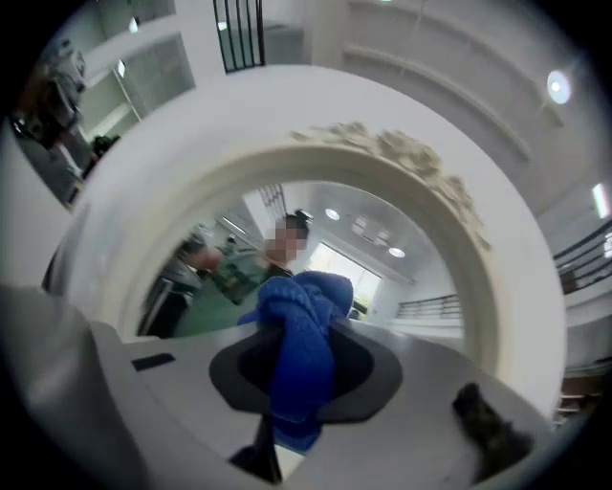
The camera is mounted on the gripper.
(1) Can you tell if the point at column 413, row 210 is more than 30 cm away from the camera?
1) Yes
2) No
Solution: 2
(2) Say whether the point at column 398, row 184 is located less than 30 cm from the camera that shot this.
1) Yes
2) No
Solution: 1
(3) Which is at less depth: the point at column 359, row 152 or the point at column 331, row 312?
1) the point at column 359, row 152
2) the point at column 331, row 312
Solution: 2
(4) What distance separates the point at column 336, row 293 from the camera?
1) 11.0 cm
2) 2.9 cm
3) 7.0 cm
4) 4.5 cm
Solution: 1
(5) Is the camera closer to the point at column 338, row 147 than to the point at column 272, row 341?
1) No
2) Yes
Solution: 1
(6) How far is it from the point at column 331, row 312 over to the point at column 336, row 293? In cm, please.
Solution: 1.7 cm
